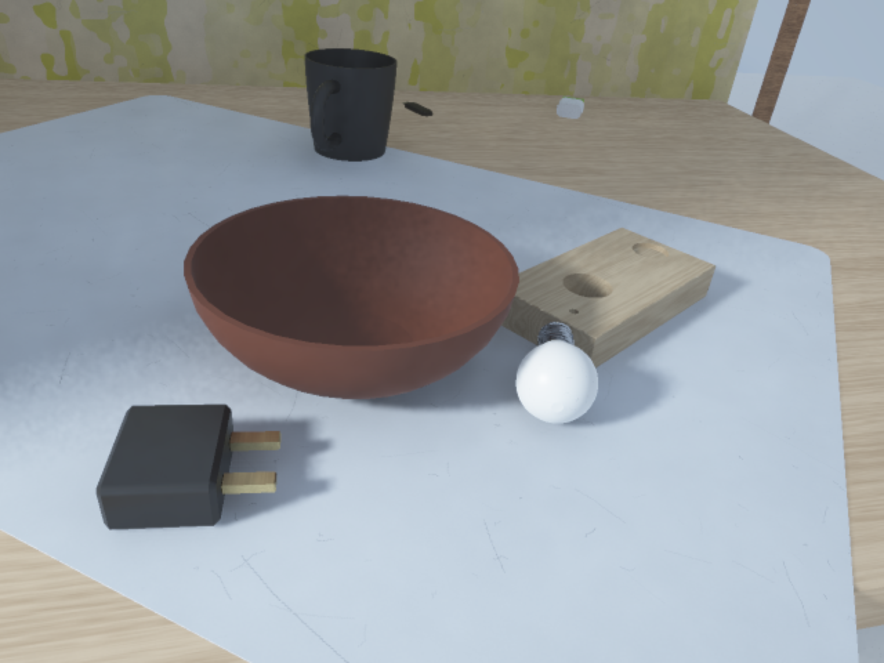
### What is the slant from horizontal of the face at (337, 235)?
65 degrees

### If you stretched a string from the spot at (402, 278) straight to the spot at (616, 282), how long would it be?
5in

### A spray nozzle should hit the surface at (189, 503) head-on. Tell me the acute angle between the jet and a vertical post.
90 degrees

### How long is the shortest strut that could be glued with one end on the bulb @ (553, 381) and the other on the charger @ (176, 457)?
4in

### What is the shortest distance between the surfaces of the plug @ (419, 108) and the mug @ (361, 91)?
4in

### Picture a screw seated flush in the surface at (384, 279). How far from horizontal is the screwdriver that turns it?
47 degrees

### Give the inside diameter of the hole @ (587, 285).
1in

